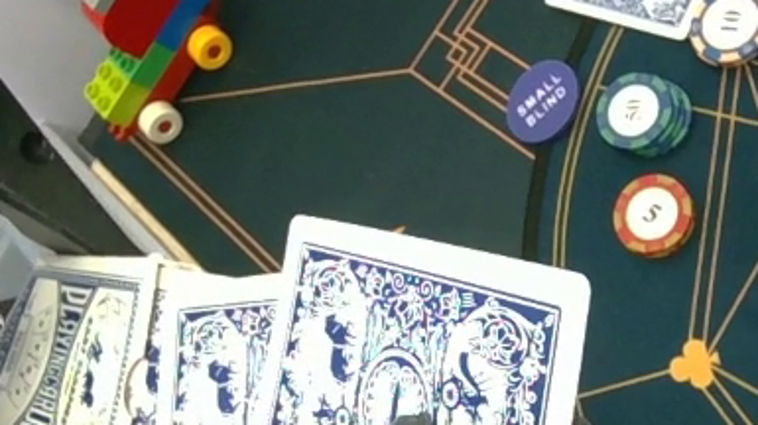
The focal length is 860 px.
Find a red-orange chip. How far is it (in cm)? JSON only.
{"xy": [654, 221], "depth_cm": 42.6}
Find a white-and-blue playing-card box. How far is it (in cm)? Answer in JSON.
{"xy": [46, 412], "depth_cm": 23.4}
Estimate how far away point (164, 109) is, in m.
0.59
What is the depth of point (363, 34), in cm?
54.5
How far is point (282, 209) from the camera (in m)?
0.56
